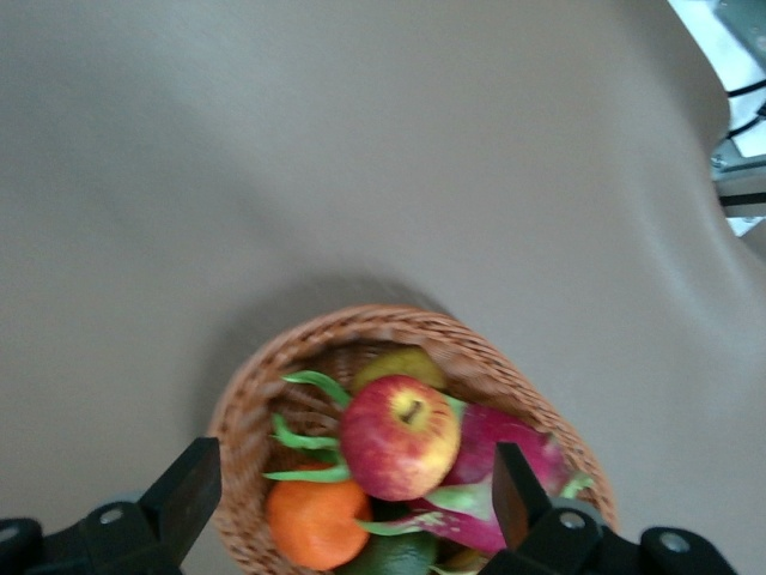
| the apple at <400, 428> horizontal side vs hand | right |
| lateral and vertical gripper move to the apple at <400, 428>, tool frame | 2 centimeters to the right / 2 centimeters down |
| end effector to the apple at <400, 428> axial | 9 centimeters |
